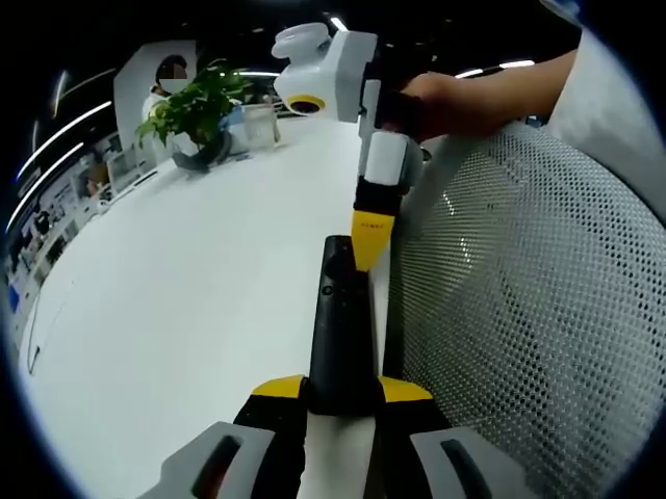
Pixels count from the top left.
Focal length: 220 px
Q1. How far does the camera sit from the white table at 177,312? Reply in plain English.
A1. Seen from the camera, the white table at 177,312 lies at a depth of 6.1 inches.

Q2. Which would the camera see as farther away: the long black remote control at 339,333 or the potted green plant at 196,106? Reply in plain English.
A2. Depth comparison of the long black remote control at 339,333 and the potted green plant at 196,106: the farther is the potted green plant.

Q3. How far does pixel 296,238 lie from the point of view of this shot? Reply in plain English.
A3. In this image, the depth of pixel 296,238 is roughly 8.8 inches.

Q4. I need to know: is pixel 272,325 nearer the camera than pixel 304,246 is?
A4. Yes.

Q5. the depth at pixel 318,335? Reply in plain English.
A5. The camera is separated from pixel 318,335 by 4.8 inches.

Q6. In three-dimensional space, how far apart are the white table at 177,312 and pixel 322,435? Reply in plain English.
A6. A straight line from the white table at 177,312 to pixel 322,435 would be 6.3 inches long.

